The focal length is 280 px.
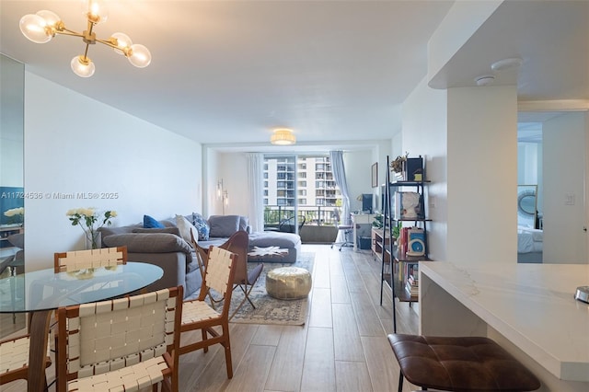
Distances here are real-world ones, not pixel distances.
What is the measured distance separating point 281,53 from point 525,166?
594 cm

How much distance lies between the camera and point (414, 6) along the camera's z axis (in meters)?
1.78

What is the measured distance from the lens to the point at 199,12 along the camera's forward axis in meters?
1.85

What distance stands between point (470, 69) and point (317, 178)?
19.2 ft

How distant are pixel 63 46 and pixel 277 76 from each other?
1816mm

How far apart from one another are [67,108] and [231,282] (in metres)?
3.00

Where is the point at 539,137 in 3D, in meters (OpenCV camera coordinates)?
(4.46, -1.06, 5.11)

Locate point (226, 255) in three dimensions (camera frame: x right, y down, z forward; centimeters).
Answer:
(-49, 43, 203)

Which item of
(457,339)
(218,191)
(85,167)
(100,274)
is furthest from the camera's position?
(218,191)

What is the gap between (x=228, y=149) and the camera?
7.09m

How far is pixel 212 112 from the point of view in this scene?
4.20 metres

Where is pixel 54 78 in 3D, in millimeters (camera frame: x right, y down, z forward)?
(-2515, -1231, 2945)

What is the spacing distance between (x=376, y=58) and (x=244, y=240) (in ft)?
7.16

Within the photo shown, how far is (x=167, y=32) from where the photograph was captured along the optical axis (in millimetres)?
2082

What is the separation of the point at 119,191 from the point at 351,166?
5.45 meters

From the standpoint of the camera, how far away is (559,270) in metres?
1.35

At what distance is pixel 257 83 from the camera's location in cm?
306

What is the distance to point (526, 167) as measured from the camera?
18.9 ft

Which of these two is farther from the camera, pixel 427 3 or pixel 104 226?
pixel 104 226

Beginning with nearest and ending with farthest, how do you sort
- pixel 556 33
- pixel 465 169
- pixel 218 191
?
pixel 556 33, pixel 465 169, pixel 218 191

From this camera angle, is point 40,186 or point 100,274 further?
point 40,186

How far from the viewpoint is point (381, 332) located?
8.34 ft

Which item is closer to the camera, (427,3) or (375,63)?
(427,3)
